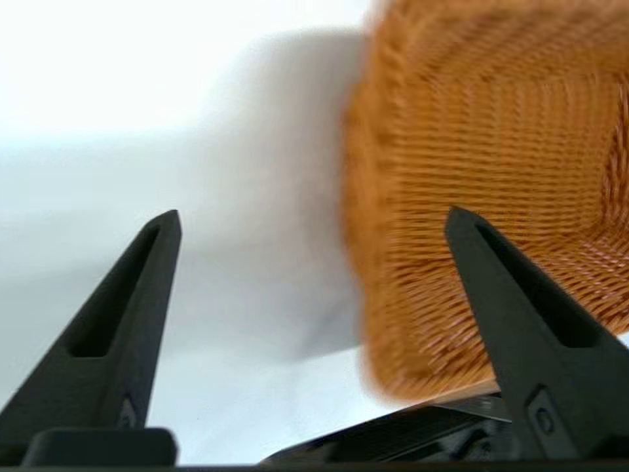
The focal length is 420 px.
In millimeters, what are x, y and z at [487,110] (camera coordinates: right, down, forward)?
(111, -81, 281)

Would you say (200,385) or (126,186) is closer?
(126,186)

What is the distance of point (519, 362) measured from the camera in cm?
8.8

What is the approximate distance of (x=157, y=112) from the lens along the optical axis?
22.2cm

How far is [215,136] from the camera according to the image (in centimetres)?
23.8

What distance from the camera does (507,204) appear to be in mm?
309

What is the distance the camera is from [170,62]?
0.22m

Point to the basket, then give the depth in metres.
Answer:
(517, 132), 0.295 metres

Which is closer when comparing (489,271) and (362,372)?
(489,271)

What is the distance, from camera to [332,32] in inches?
9.84

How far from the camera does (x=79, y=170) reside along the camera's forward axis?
21.3 centimetres

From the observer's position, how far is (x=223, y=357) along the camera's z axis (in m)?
0.28

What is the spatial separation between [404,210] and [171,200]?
14.6 centimetres

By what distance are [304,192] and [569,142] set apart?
20.0cm

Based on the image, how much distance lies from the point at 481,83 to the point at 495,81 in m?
0.01

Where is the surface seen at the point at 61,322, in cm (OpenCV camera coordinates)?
(-14.5, 5.0, 23.0)

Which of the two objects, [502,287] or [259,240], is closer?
[502,287]

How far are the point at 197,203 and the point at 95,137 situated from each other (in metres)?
0.06
